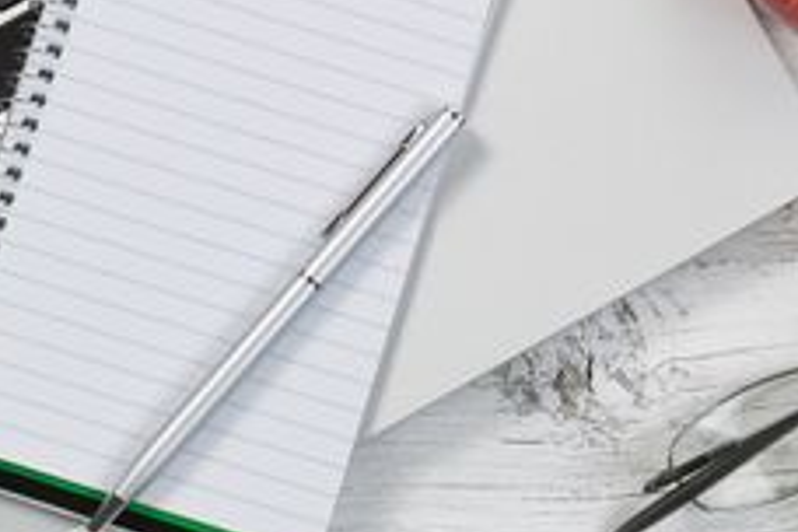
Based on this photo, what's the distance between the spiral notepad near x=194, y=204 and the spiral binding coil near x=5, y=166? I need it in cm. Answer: 4.5 centimeters
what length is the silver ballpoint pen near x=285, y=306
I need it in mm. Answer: 131 millimeters
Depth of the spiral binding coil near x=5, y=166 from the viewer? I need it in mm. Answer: 692 millimeters
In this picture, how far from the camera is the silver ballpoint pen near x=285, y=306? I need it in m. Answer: 0.693 meters
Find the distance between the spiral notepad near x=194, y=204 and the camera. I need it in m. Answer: 0.699 meters
